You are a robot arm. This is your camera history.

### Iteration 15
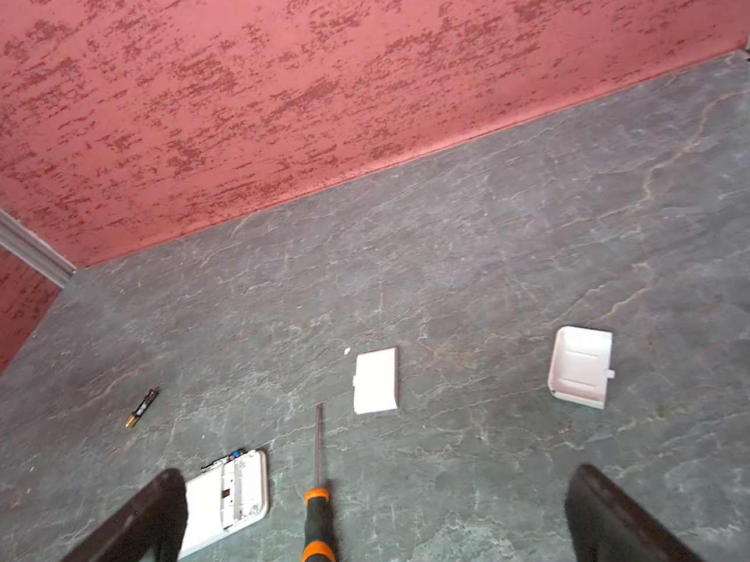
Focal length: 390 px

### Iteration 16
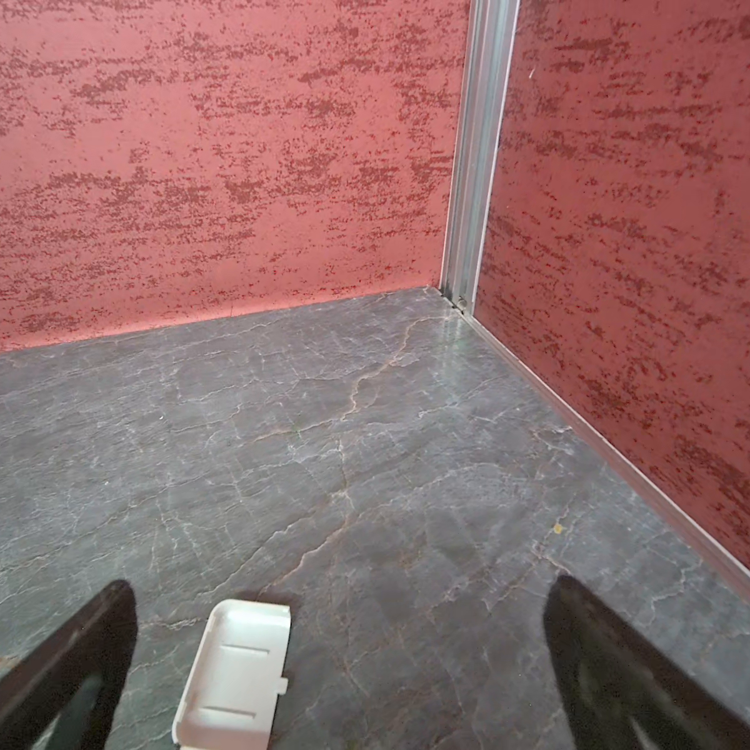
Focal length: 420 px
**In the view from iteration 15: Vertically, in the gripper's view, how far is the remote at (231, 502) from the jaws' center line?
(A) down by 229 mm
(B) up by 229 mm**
A

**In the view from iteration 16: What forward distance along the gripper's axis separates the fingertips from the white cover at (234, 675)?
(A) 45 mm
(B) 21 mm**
A

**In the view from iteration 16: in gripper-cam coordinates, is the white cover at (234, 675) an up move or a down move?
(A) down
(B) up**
A

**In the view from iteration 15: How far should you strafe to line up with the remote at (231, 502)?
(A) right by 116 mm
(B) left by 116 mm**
B

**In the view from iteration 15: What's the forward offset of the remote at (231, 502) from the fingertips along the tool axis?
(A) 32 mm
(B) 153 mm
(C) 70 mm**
B

